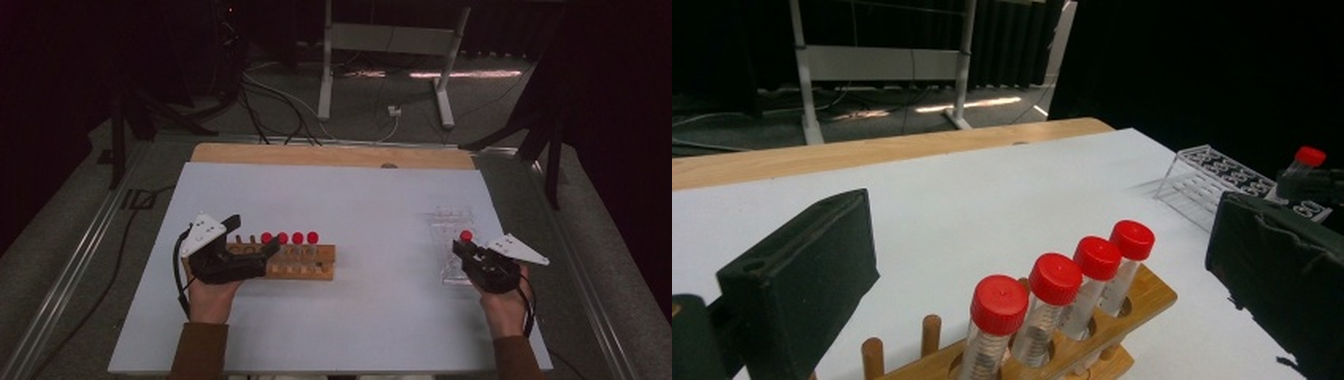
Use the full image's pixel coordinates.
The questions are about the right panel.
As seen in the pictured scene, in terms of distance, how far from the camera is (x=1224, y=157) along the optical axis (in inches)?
17.76

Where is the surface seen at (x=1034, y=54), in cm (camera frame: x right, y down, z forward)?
(19.1, -101.5, 256.2)

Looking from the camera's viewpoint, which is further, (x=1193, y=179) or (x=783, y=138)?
(x=783, y=138)

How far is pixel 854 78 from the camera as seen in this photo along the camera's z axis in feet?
5.232

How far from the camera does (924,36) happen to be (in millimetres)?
2061

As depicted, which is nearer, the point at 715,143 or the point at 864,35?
the point at 715,143

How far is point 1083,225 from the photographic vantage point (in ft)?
1.287

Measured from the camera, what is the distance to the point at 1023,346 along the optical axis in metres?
0.156

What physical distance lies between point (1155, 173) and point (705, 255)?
0.545 meters

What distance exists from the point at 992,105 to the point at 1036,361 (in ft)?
7.367

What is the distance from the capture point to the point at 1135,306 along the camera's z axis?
19.6cm

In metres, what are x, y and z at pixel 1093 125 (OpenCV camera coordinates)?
(0.176, -0.133, 0.707)

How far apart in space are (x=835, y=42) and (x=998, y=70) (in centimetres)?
109.6

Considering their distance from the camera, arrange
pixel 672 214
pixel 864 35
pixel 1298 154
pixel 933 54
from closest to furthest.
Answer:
pixel 672 214 < pixel 1298 154 < pixel 933 54 < pixel 864 35

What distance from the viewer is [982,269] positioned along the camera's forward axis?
310 millimetres

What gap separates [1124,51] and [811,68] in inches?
51.93

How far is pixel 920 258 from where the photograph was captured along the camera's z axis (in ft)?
1.004

